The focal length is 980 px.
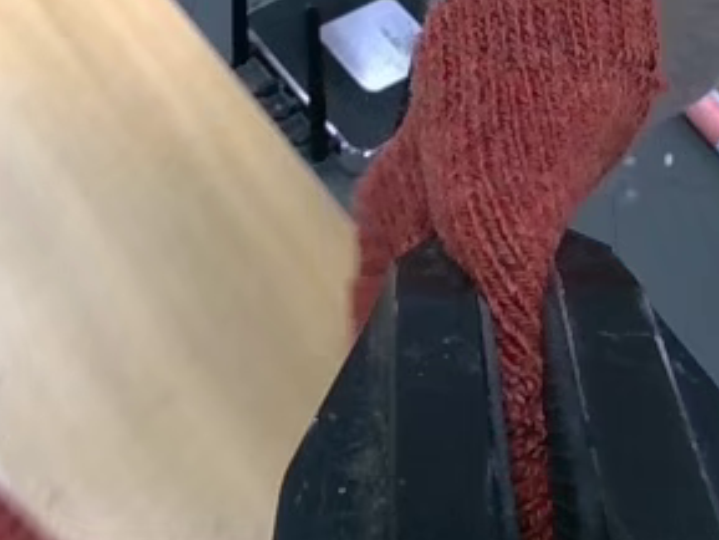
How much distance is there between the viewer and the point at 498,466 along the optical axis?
6.3cm

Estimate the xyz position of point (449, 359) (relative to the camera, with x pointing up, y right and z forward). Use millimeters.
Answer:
(-6, 6, 69)

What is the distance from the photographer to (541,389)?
71 mm

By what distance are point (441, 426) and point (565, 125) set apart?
3.6 cm

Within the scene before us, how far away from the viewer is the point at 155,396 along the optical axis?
0.750ft

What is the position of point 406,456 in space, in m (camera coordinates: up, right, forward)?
(-0.012, 0.003, 0.064)

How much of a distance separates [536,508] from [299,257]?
0.187 metres

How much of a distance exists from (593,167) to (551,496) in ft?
0.114

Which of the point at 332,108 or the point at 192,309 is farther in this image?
the point at 332,108

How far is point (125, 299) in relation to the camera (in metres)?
0.240

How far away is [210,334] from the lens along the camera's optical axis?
0.779 ft

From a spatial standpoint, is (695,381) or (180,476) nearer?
(695,381)

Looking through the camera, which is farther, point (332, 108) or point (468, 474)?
point (332, 108)

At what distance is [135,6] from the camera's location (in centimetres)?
28.7

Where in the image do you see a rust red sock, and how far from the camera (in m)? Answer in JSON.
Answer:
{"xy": [518, 95], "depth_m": 0.092}

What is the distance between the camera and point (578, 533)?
63 millimetres

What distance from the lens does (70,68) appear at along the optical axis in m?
0.273
